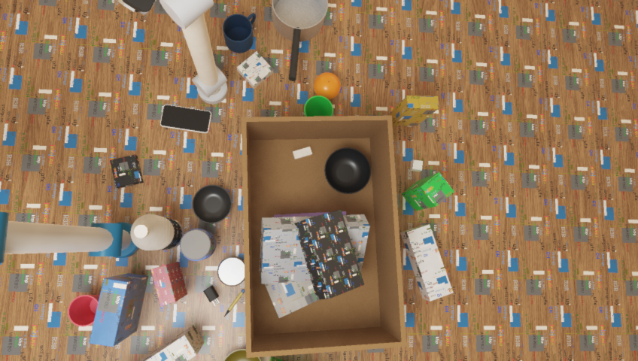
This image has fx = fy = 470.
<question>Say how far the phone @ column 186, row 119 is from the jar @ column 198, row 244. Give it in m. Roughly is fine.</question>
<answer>0.4 metres</answer>
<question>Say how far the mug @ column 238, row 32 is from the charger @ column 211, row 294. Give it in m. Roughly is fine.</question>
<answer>0.8 metres</answer>
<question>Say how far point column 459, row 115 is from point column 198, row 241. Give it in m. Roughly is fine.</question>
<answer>0.9 metres</answer>
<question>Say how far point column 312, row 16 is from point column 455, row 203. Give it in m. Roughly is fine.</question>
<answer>0.7 metres</answer>
